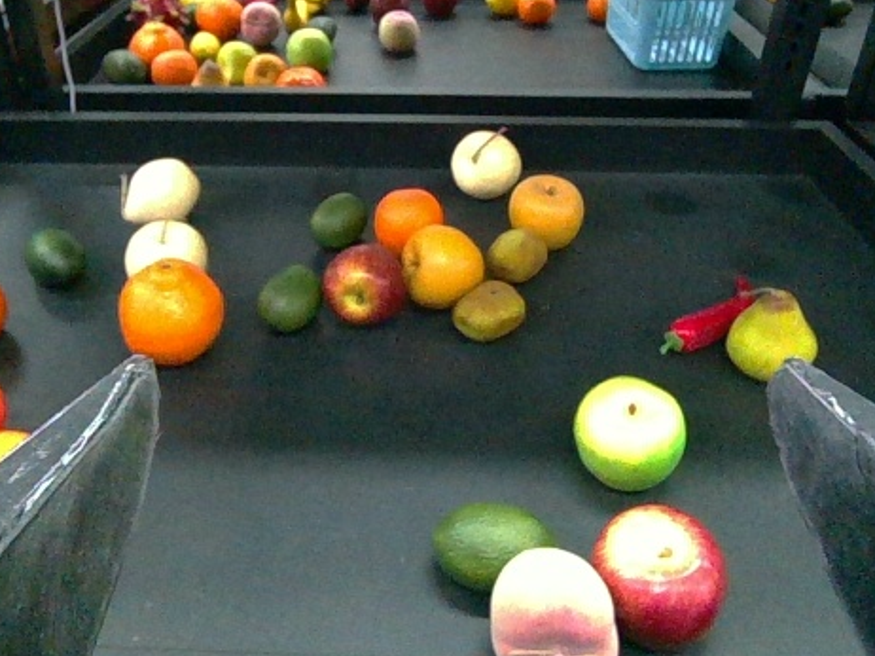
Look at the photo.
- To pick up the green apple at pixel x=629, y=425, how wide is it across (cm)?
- Best guess: 8.1cm.
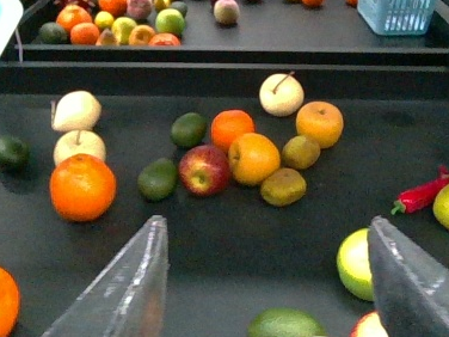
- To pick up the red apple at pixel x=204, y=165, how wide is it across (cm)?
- Best guess: 7.8cm.
